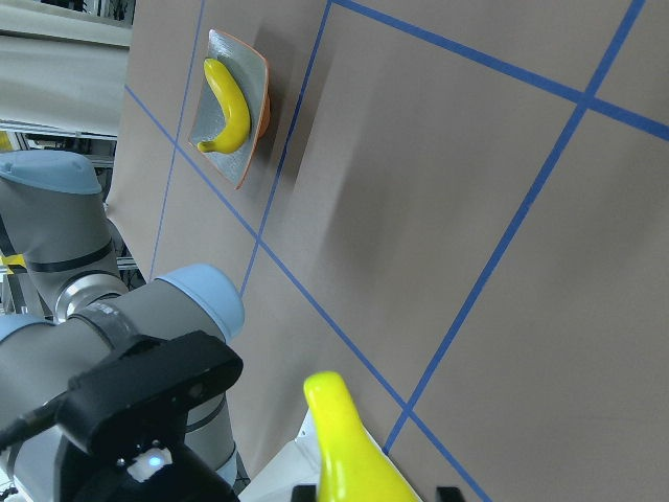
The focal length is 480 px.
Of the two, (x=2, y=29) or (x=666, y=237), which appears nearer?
(x=666, y=237)

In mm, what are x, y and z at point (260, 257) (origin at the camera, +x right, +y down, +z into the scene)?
(-130, 15, 846)

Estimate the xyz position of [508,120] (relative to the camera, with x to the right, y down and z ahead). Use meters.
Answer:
(0.172, -0.127, 0.477)

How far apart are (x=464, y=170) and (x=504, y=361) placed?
0.204 m

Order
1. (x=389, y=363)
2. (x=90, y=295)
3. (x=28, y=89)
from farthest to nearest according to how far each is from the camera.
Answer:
(x=28, y=89), (x=389, y=363), (x=90, y=295)

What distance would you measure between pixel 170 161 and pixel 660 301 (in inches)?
39.81

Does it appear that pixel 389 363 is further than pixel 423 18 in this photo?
Yes

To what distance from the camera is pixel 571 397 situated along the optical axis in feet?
1.462

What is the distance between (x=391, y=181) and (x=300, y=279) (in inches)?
9.51

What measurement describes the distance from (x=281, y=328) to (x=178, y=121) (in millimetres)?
566

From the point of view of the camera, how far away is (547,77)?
44.5 cm

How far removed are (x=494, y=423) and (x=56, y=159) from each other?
54.7 centimetres

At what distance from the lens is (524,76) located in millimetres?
462

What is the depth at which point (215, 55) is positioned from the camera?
2.662 ft

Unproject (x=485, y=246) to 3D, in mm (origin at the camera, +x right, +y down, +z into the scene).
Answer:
(158, -3, 505)

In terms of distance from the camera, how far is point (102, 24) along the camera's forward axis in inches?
65.04

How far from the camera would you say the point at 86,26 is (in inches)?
64.18

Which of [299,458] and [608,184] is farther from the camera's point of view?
[299,458]

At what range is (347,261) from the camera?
0.672m

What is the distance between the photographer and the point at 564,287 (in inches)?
17.48

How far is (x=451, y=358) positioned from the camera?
548 mm

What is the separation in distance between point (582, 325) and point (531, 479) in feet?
0.556

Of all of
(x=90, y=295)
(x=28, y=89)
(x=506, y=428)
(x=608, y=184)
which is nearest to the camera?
(x=608, y=184)
